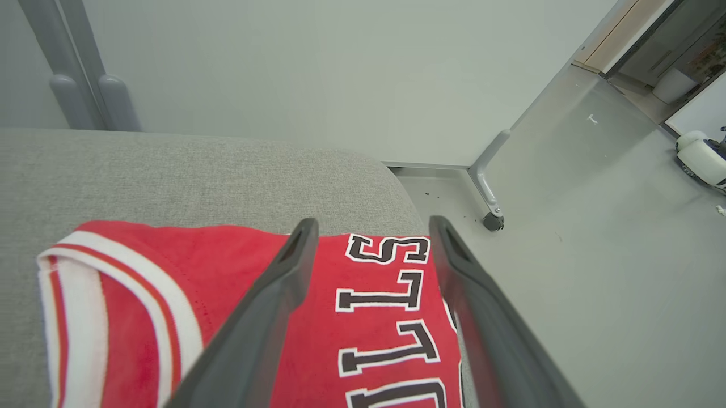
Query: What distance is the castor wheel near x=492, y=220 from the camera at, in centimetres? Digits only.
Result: 93.4
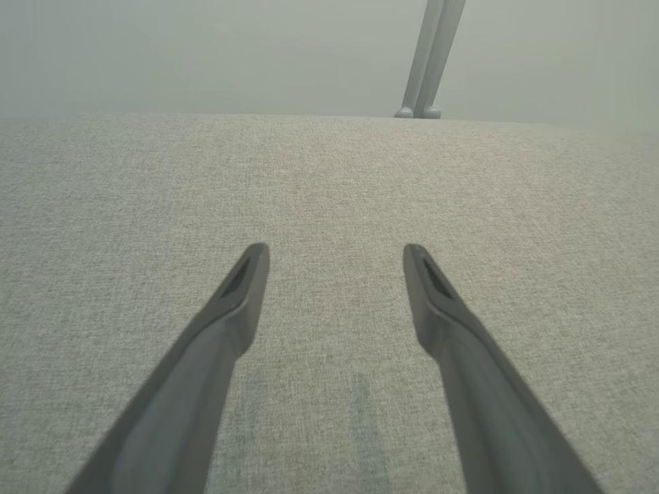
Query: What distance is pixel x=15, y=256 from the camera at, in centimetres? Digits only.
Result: 18.3
